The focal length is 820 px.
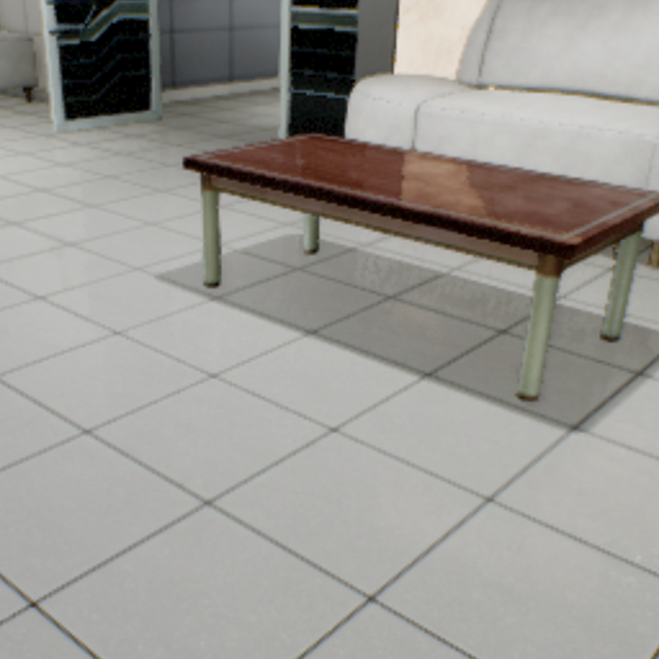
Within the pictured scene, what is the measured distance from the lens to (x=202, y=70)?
27.7 feet

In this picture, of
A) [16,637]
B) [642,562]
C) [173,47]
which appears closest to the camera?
[16,637]

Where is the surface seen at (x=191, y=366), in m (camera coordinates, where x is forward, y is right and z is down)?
(2.72, -0.47, 0.13)

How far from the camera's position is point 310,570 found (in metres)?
1.81

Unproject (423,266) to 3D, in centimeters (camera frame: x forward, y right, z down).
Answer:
(378, 41, -28)

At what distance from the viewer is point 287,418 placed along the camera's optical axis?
2435 mm

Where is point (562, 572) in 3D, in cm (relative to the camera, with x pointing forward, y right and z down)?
(186, 51, 54)

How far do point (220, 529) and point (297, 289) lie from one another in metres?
1.64

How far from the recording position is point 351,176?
300 centimetres

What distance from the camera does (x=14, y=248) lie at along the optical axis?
3.79 metres

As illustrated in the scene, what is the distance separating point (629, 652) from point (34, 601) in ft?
3.96

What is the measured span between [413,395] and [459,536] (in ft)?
2.34

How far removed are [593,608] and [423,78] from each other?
369cm

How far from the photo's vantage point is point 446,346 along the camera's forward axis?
2.97m

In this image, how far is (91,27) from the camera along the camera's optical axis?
6.41m

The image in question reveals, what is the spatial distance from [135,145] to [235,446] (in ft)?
14.4

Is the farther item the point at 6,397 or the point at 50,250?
the point at 50,250

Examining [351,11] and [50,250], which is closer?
[50,250]

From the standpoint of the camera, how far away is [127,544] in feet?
6.08

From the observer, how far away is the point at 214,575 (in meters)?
1.78

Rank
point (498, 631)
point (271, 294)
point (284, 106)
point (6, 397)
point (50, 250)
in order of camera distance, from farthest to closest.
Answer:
point (284, 106) > point (50, 250) > point (271, 294) > point (6, 397) > point (498, 631)

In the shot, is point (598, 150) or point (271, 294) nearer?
point (271, 294)

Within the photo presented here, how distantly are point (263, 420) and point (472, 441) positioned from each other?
1.97 ft
